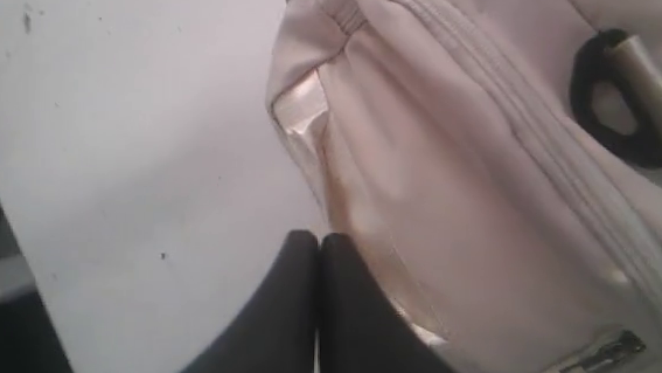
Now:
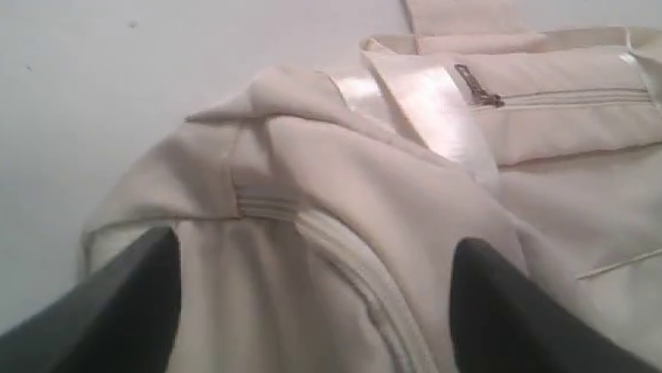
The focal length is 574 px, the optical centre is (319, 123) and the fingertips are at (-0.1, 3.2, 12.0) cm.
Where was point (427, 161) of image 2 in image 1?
out of view
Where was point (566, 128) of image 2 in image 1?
out of view
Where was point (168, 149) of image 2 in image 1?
[286, 26]
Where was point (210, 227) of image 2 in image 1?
[339, 58]
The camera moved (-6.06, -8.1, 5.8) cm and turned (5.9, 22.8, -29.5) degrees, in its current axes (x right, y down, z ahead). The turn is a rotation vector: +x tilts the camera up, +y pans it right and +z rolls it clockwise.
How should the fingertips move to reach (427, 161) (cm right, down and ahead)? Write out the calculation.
Match in image 1: out of view, so can't triangulate
Depth by eye: about 19.7 cm
Right of the camera = (x - centre x) * depth / focal length = (427 - 319) * 19.7 / 574 = 3.7 cm
Down from the camera = (y - centre y) * depth / focal length = (161 - 123) * 19.7 / 574 = 1.3 cm
From the fingertips = (right, down, depth) - fingertips = (3.7, 1.3, 19.7) - (-0.1, 3.2, 12.0) = (3.8, -1.9, 7.7) cm
If I closed now, would that point be between the fingertips? no
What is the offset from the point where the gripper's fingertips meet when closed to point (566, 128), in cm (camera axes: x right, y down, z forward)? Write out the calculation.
Match in image 1: out of view, so can't triangulate
Depth by eye: about 32.5 cm
Right of the camera = (x - centre x) * depth / focal length = (566 - 319) * 32.5 / 574 = 14.0 cm
Down from the camera = (y - centre y) * depth / focal length = (128 - 123) * 32.5 / 574 = 0.3 cm
From the fingertips = (right, down, depth) - fingertips = (14.0, 0.3, 32.5) - (-0.1, 3.2, 12.0) = (14.1, -2.9, 20.5) cm
If I closed now, would that point be between the fingertips? no
